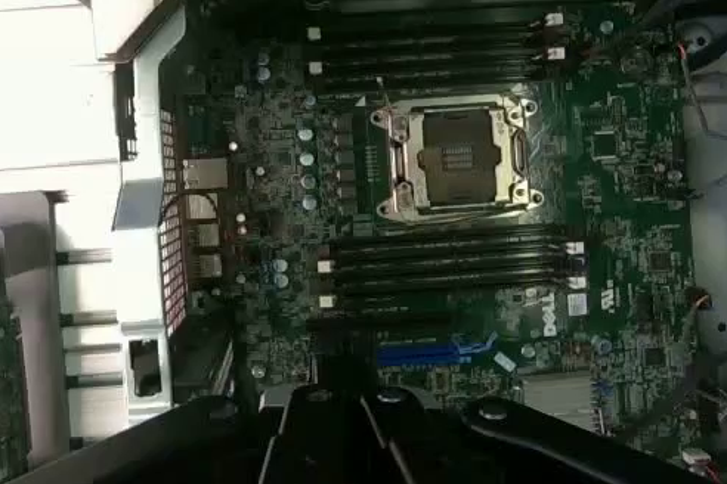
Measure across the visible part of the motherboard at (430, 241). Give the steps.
Actual span: about 23.4 cm
Edge pixels: (426, 14), (434, 396)
Apparent span = sqrt((434 - 426)^2 + (396 - 14)^2) = 382 px
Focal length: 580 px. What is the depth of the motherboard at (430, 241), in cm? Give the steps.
Depth = focal length * actual span / apparent span = 580 * 23.4 / 382 = 35.5 cm
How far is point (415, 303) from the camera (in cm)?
35.4
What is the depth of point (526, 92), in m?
0.357
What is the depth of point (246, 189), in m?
0.355
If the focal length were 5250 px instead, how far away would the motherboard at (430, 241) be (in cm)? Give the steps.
Depth = focal length * actual span / apparent span = 5250 * 23.4 / 382 = 321.6 cm
